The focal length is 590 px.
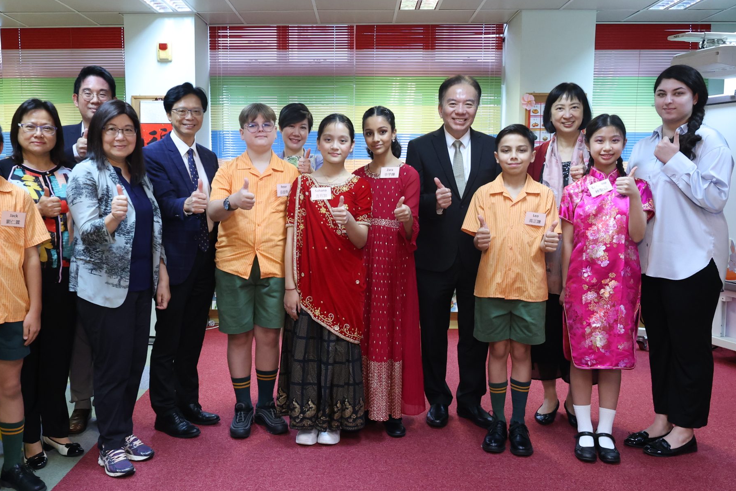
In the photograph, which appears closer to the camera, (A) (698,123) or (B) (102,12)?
(A) (698,123)

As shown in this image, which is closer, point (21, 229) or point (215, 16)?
point (21, 229)

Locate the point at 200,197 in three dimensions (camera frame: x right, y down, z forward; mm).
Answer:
(-734, -208, 2530)

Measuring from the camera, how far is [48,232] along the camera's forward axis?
88.8 inches

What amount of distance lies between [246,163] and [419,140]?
2.96ft

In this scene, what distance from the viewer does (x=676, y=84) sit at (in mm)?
2690

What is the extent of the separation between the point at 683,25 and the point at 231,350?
5680 mm

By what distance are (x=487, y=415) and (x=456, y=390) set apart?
1.36ft

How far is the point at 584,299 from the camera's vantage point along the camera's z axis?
2.70 m

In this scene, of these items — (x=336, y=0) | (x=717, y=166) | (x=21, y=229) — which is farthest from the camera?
(x=336, y=0)

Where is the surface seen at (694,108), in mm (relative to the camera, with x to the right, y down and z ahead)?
(1431, -607, 2745)

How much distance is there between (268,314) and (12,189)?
3.95ft

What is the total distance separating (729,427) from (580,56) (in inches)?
136

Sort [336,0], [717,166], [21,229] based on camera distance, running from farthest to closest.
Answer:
[336,0] > [717,166] > [21,229]

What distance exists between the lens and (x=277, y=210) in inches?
108

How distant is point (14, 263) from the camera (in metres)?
2.10

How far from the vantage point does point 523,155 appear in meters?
2.67

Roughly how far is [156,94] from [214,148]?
874mm

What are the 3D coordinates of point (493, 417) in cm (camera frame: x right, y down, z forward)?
(59, 82, 289)

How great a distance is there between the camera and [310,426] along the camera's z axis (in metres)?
2.80

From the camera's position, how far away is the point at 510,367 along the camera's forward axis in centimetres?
310

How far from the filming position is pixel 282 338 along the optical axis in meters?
2.88
